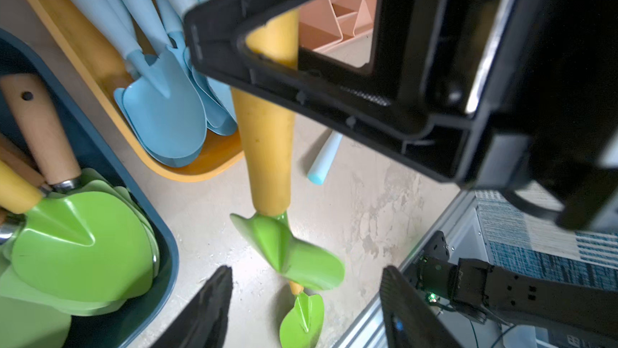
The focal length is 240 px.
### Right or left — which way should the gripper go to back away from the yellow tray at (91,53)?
right

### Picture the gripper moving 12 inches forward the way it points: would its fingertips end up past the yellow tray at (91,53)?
yes

